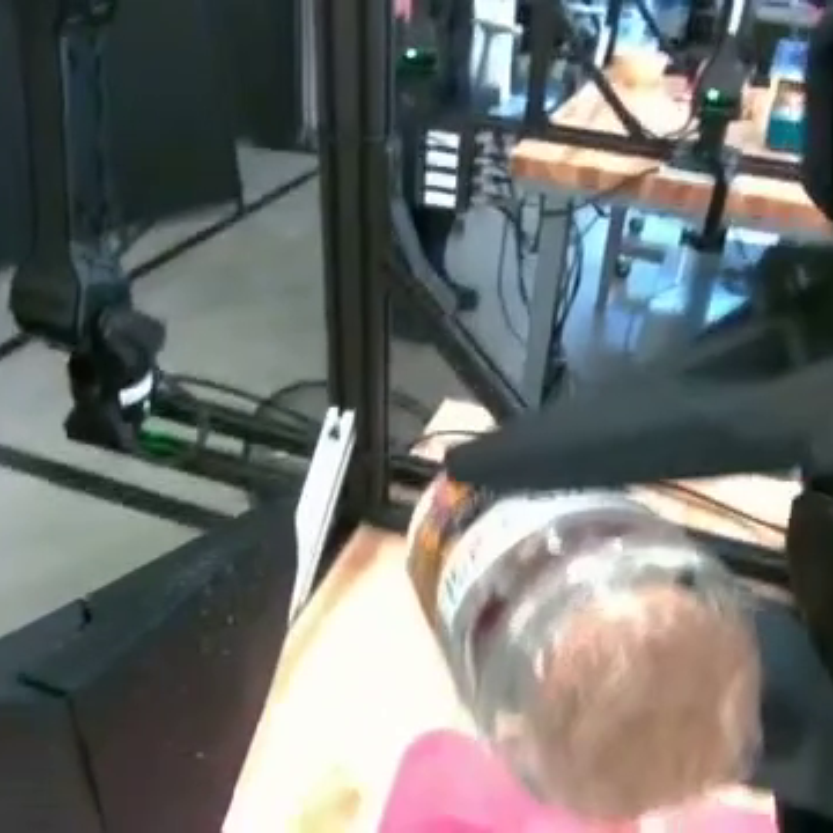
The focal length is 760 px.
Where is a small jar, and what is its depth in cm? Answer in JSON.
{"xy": [588, 614], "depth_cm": 8.6}
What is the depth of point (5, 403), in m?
2.125
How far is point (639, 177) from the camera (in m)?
1.486
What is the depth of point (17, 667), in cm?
6.1
